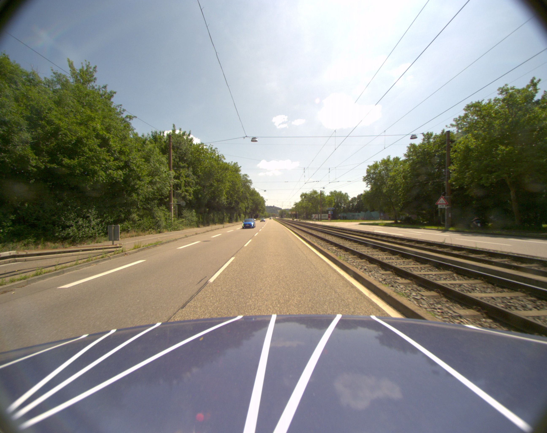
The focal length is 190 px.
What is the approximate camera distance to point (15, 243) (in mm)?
8286

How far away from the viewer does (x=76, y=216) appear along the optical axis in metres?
11.0

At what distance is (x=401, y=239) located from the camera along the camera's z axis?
1233cm

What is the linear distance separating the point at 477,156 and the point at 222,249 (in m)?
26.0

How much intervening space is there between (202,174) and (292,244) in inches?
1037

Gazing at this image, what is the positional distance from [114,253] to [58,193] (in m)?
5.71

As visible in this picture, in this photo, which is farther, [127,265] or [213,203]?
[213,203]

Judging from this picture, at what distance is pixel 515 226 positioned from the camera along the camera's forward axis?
20.2m

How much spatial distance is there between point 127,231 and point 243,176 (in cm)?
4596

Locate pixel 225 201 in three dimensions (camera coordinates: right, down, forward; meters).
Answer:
(-10.85, -3.68, 42.26)

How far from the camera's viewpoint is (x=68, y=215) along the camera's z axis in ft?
33.3

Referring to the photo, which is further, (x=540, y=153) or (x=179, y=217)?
(x=179, y=217)

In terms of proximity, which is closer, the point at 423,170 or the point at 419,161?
the point at 419,161

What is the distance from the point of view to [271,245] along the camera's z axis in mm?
11419

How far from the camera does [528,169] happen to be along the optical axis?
15.7 meters

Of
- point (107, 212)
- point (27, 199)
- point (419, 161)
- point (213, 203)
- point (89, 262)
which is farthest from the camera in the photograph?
point (213, 203)

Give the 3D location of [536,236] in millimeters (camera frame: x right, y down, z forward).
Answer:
(20066, 1329, 14702)

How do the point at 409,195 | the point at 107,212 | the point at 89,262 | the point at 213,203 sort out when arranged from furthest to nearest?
the point at 213,203
the point at 409,195
the point at 107,212
the point at 89,262

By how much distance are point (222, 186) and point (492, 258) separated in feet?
121

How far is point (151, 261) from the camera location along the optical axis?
811cm

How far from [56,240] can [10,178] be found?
10.8ft

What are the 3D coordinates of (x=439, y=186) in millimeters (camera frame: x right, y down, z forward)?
(24809, -4807, 28890)

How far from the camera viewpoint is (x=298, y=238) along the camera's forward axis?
1389 centimetres
